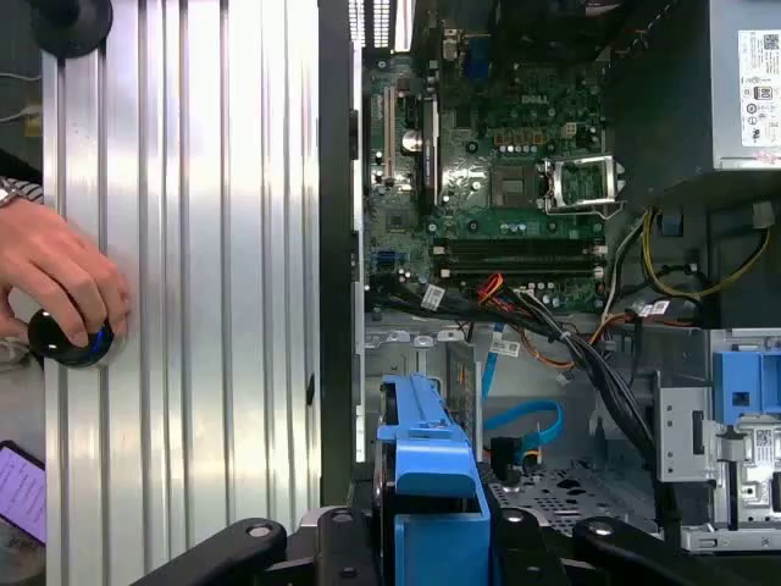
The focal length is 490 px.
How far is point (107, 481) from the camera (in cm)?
46.6
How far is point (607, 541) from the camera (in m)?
0.104
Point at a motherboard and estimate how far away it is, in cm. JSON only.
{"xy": [492, 171], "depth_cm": 45.6}
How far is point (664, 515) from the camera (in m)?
0.324
